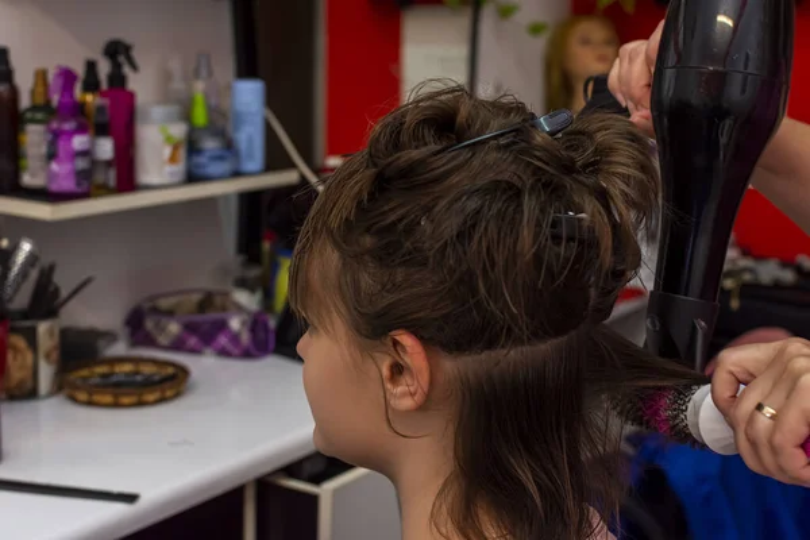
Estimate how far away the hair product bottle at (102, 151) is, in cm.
174.2
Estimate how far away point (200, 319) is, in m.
2.004
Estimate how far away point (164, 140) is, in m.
1.826
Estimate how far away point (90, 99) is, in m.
1.762
